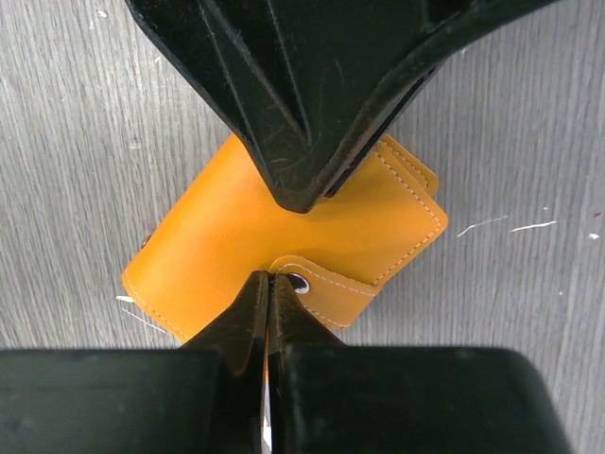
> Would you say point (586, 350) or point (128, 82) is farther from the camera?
point (586, 350)
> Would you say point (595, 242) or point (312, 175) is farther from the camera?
point (595, 242)
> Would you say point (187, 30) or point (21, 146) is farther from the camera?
point (21, 146)
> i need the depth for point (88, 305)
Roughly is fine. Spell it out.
seventeen centimetres
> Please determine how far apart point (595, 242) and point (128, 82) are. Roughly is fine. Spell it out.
nineteen centimetres
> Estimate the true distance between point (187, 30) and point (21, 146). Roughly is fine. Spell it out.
ten centimetres
